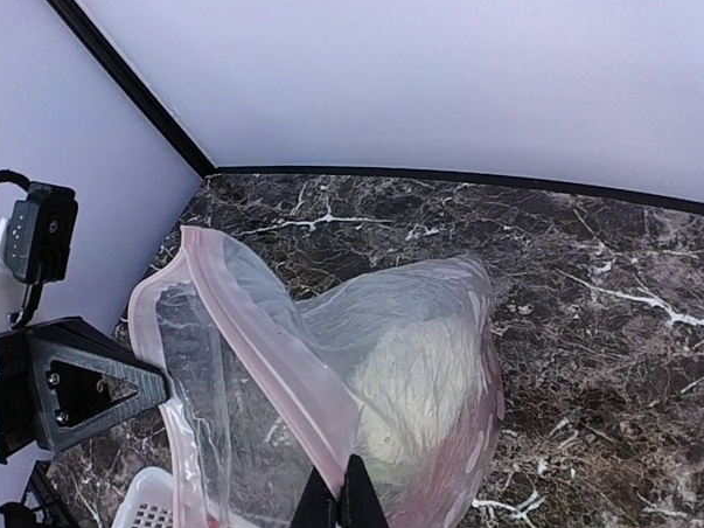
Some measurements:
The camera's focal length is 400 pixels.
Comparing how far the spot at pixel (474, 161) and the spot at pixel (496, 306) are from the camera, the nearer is the spot at pixel (496, 306).
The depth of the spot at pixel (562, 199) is 45.0 centimetres.
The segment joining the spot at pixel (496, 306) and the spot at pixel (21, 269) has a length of 41.7 centimetres.
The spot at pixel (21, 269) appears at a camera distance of 15.7 centimetres.
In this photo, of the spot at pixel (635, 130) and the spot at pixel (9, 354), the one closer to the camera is the spot at pixel (9, 354).
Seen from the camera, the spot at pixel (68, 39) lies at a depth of 51.4 centimetres.
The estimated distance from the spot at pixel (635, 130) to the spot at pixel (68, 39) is 88.2 centimetres.
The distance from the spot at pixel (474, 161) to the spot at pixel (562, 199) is 13.5 centimetres.
